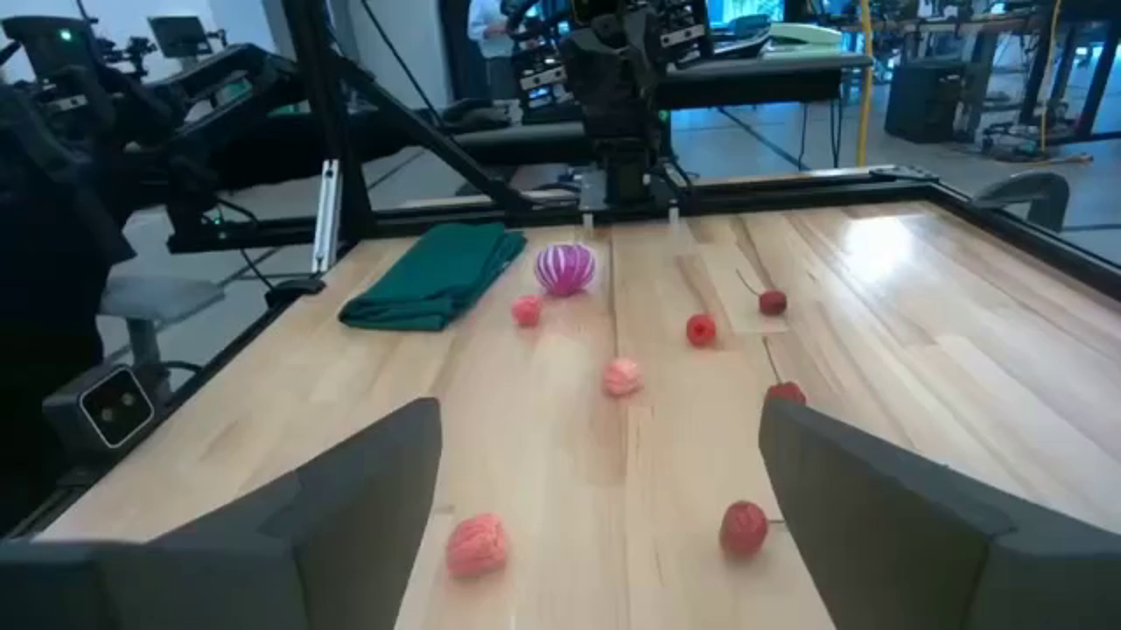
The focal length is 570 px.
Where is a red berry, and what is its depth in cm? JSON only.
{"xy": [745, 518], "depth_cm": 25.8}
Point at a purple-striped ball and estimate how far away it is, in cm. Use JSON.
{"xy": [566, 261], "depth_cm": 51.9}
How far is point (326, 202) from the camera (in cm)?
68.8
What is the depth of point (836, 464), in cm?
8.3
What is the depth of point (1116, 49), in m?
3.589
